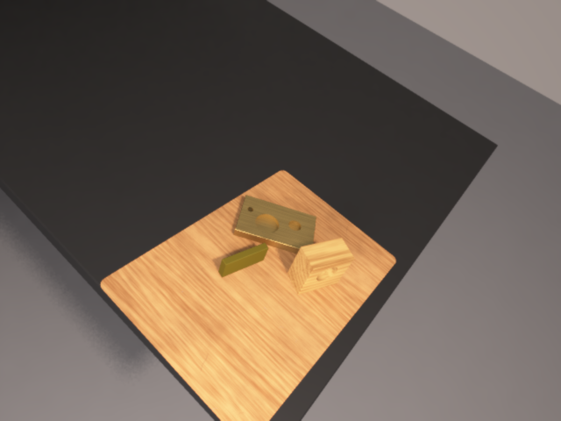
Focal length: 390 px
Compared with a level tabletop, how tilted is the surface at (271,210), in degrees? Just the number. 1
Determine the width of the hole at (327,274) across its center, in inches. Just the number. 1.3
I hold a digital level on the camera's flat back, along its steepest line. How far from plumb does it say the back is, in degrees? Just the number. 45
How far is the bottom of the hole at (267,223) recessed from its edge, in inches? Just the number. 0.3
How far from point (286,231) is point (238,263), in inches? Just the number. 4.1
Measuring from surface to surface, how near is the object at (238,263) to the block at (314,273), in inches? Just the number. 1.5
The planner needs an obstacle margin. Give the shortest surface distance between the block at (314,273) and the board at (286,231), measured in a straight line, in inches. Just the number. 0.6
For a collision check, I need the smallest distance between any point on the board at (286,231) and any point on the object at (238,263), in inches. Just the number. 0.9
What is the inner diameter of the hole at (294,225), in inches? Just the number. 0.8
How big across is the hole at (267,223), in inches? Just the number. 1.5
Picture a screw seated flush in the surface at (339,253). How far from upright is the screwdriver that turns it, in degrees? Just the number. 0
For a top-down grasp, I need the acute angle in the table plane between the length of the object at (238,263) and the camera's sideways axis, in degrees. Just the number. 35
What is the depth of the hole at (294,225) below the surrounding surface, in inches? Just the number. 0.3
